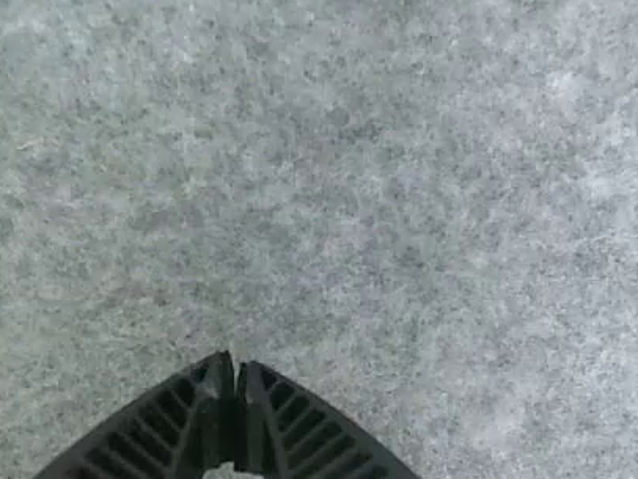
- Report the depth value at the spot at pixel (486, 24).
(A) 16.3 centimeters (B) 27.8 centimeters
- A
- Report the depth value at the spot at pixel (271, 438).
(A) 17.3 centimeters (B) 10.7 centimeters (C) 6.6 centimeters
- B
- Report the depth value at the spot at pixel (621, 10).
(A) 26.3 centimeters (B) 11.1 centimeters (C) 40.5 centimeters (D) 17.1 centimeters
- D
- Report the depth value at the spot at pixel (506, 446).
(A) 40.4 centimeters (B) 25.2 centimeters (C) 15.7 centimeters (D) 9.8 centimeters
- C
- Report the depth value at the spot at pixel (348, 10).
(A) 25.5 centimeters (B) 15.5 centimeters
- B
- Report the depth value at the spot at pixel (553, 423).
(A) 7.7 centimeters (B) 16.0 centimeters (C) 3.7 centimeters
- B
